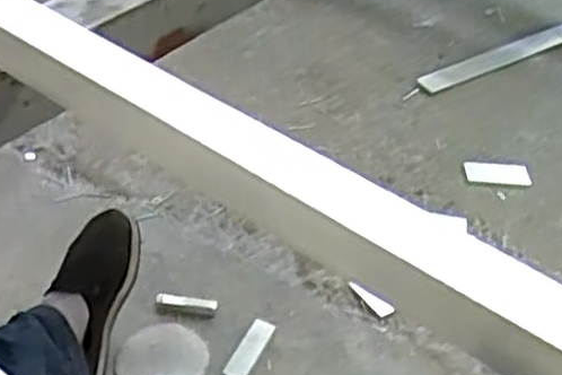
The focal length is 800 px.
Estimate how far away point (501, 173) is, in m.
1.381
